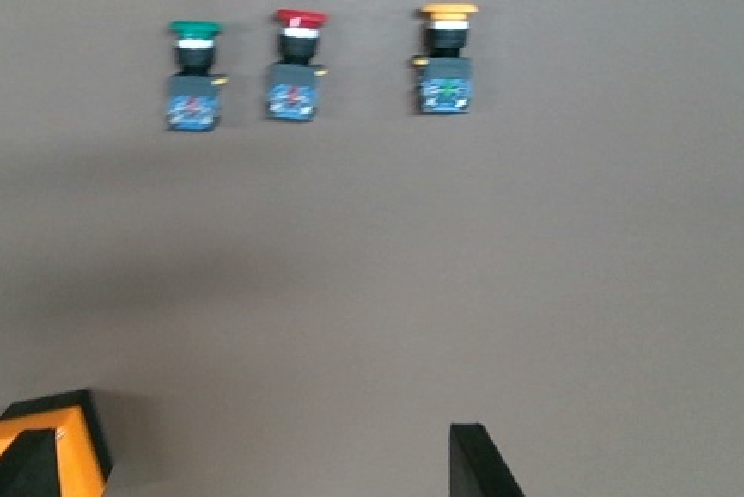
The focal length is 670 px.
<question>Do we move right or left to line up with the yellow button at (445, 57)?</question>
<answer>Right</answer>
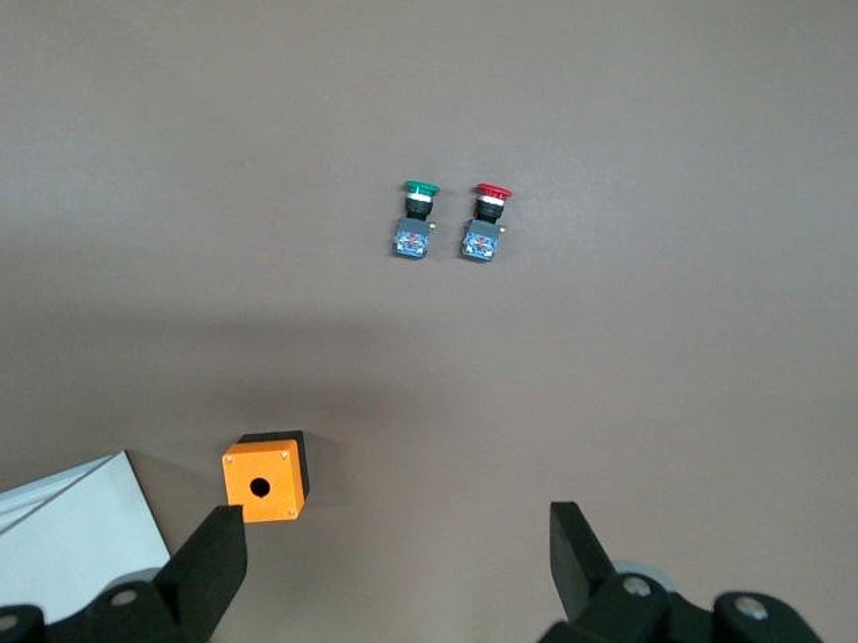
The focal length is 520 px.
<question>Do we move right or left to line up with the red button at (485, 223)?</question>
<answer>Right</answer>
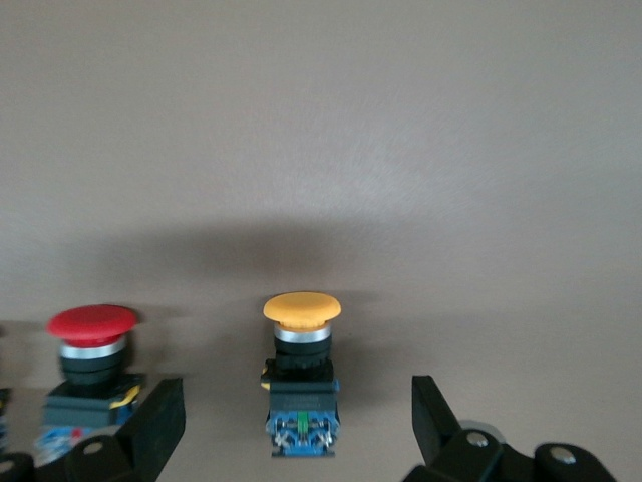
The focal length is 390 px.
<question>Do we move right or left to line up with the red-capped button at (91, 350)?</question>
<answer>Left</answer>
